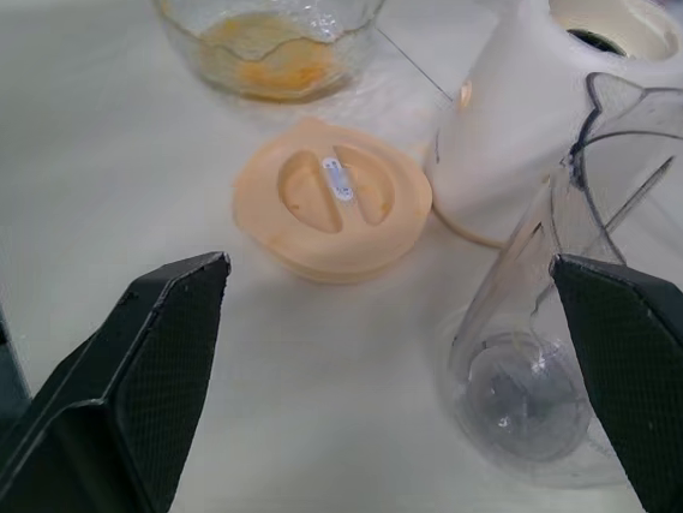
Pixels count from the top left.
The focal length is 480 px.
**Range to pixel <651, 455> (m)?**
0.07 m from the camera.

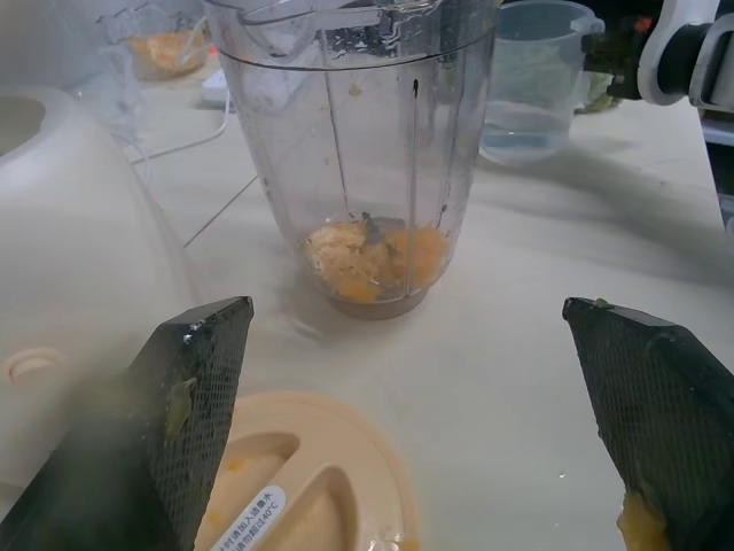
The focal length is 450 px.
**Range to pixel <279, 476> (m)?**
0.19 m from the camera.

